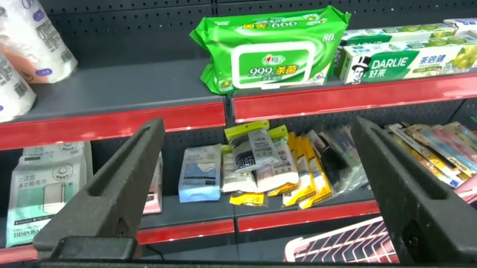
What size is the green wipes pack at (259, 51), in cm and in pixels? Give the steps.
Real size ≈ 19.0 cm
Opposite edges: (211, 56), (338, 44)
Apparent size = sqrt((338 - 211)^2 + (56 - 44)^2) = 128 px
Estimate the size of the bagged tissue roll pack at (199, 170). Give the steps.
Real size ≈ 18.0 cm
Opposite edges: (199, 147), (199, 201)
Apparent size = 201 - 147 = 54 px
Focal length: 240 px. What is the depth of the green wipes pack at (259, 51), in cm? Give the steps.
Distance from the camera = focal length * real size / apparent size = 240 * 19.0 / 128 = 35.6 cm
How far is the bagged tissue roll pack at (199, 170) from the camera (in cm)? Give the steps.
Distance from the camera = focal length * real size / apparent size = 240 * 18.0 / 54 = 80.0 cm
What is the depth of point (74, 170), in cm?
69.8
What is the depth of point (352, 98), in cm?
42.5
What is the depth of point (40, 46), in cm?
39.5
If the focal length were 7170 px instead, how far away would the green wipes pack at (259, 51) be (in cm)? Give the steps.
Distance from the camera = focal length * real size / apparent size = 7170 * 19.0 / 128 = 1064.3 cm
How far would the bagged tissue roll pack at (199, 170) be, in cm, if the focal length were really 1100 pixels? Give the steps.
Distance from the camera = focal length * real size / apparent size = 1100 * 18.0 / 54 = 366.7 cm
